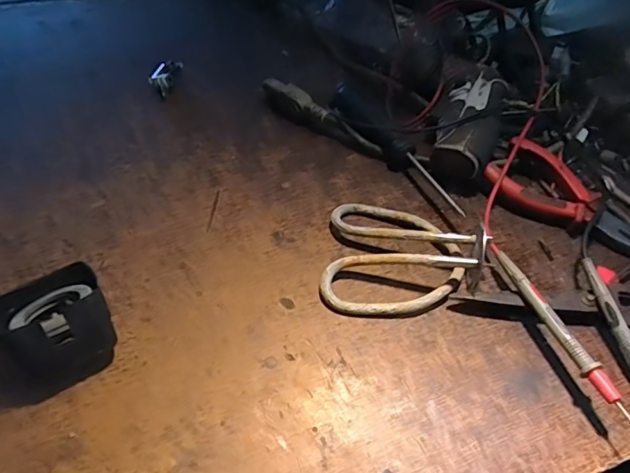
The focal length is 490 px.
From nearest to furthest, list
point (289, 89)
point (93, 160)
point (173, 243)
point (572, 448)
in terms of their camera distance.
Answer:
1. point (572, 448)
2. point (173, 243)
3. point (93, 160)
4. point (289, 89)

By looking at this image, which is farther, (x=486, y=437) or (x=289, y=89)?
(x=289, y=89)

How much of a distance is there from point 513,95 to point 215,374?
40.3cm

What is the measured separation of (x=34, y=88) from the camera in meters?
0.439

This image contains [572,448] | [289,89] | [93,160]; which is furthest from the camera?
[289,89]

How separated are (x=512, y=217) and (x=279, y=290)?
0.635 feet

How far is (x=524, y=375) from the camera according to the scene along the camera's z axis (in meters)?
0.295

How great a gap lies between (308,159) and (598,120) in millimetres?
277

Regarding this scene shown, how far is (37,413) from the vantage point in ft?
0.862

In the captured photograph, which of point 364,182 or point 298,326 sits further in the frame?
point 364,182

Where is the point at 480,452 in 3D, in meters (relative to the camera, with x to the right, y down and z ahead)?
(0.090, 0.118, 0.265)

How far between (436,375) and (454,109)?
8.88 inches

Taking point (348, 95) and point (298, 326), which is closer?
point (298, 326)

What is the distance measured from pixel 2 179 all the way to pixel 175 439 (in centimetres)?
23.8

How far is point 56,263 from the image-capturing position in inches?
12.79

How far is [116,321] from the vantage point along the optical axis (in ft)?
0.988

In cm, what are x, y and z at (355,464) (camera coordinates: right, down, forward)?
(2.1, 11.9, 25.7)

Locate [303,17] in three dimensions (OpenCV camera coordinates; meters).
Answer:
(-0.013, -0.245, 0.551)

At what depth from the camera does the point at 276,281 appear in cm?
32.8

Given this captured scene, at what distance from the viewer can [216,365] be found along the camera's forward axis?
286 mm

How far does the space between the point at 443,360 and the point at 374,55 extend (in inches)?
12.69

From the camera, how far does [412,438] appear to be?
26.8cm

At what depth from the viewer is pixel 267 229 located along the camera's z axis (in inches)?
14.01
